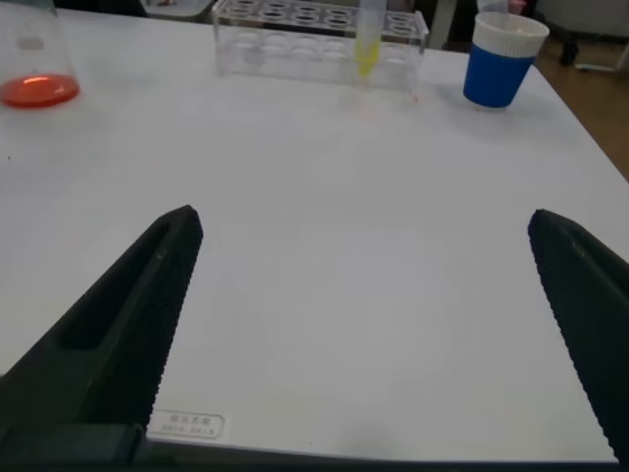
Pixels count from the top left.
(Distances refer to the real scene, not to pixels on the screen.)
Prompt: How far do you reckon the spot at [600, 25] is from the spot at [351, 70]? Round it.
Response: Around 350 cm, point to point.

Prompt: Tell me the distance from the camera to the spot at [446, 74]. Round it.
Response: The spot at [446, 74] sits about 56 cm away.

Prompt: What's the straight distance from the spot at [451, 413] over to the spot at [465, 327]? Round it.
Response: 6 cm or so.

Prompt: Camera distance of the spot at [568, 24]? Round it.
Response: I'd say 303 cm.

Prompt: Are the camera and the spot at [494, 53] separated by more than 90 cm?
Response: no

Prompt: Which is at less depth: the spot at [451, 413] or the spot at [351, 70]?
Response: That would be the spot at [451, 413].

